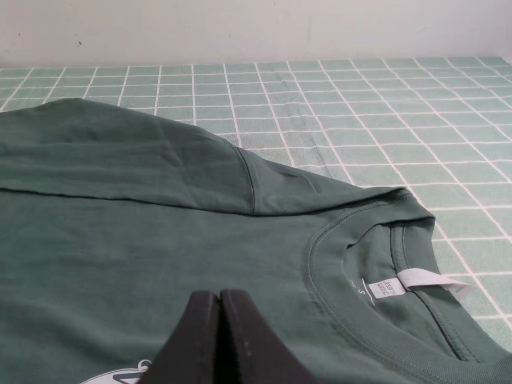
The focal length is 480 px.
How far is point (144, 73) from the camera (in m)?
0.71
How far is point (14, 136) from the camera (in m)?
0.53
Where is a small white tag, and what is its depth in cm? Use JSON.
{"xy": [386, 288], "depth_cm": 33.2}
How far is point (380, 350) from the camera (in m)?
0.29
